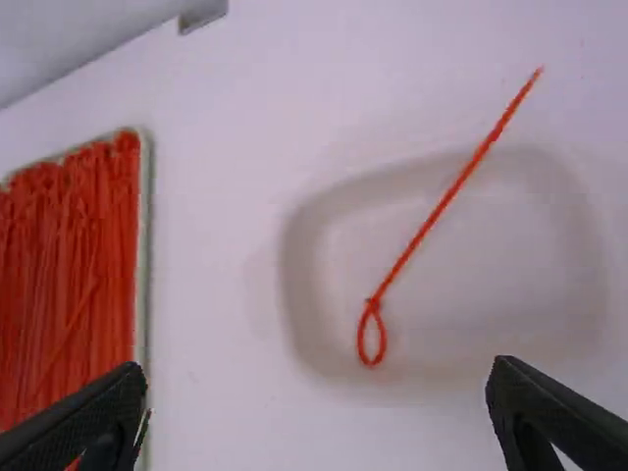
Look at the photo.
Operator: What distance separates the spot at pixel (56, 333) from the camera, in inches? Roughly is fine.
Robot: The spot at pixel (56, 333) sits about 16 in away.
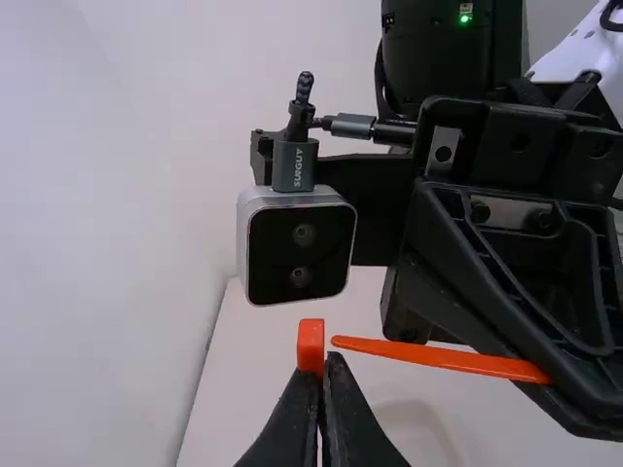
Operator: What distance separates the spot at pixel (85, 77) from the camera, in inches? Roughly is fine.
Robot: The spot at pixel (85, 77) sits about 28 in away.
